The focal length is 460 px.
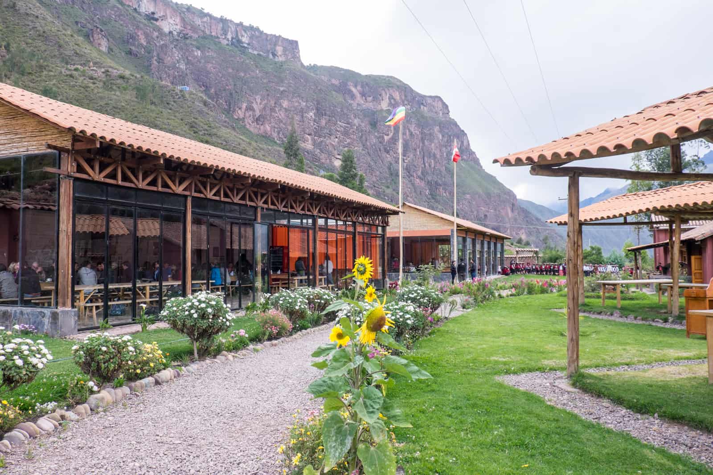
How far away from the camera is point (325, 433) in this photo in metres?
2.28

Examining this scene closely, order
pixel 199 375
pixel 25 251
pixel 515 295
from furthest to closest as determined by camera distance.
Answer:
1. pixel 515 295
2. pixel 25 251
3. pixel 199 375

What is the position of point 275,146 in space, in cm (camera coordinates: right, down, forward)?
(-1323, -1486, 7419)

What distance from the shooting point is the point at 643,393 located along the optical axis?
458 cm

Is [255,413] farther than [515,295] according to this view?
No

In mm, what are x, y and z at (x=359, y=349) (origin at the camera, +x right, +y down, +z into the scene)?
(16, 626, 2541)

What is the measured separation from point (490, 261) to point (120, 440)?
109ft

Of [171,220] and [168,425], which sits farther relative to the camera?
[171,220]

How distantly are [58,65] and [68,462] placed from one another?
44.3m

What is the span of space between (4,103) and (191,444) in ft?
27.3

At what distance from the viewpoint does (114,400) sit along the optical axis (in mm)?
4684

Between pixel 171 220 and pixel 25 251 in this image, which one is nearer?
pixel 25 251

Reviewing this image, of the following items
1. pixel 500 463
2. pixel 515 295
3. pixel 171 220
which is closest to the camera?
pixel 500 463

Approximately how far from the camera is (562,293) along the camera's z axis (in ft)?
58.6

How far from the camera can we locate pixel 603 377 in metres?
5.25

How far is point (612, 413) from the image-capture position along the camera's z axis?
4.17 metres

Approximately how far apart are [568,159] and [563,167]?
0.62 metres

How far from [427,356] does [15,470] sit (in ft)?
15.7

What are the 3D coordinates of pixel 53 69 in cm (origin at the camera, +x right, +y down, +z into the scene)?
(-2431, -1350, 3656)

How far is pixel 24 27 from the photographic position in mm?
40094

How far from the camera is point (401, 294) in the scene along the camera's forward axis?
979cm

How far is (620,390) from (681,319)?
7137 mm

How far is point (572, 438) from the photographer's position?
358cm
